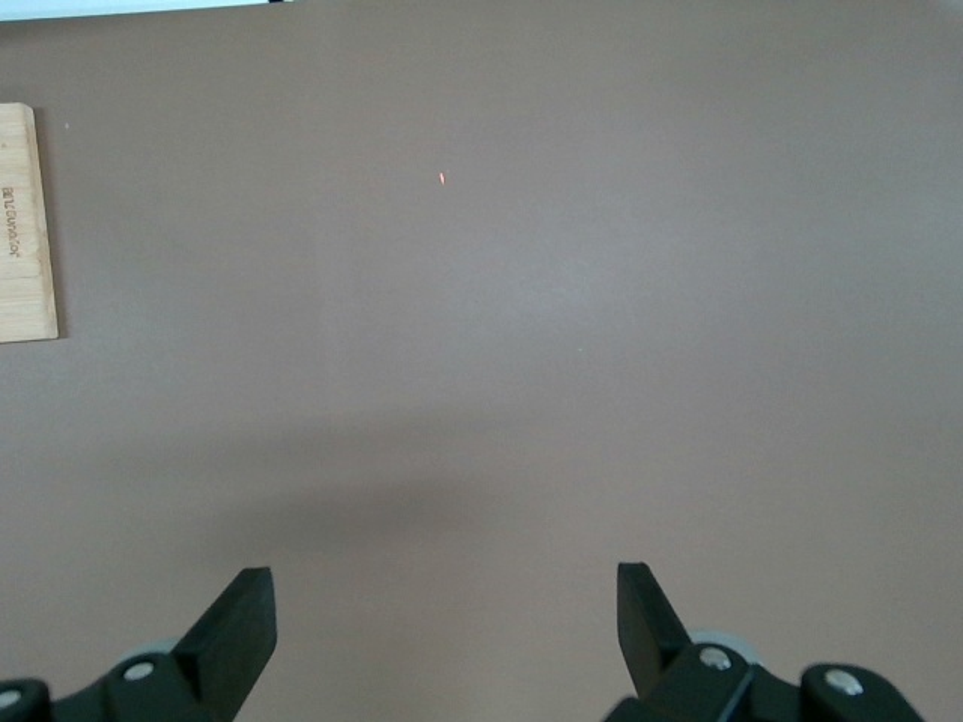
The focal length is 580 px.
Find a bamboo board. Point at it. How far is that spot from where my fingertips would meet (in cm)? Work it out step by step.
Where the fingertips would meet: at (446, 575), depth ≈ 16.4 cm
Bamboo board: at (27, 315), depth ≈ 59.3 cm
Forward = object depth − fingertip depth = 59.3 − 16.4 = 42.9 cm
Right of the fingertips ≈ -46.0 cm
Down from the fingertips ≈ -10.9 cm
Straight-line distance = √(forward² + right² + down²) = √(42.9² + (-46.0)² + (-10.9)²) = 63.8 cm
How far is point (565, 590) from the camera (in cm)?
63.6
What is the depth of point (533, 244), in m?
0.620
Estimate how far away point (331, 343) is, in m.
0.621
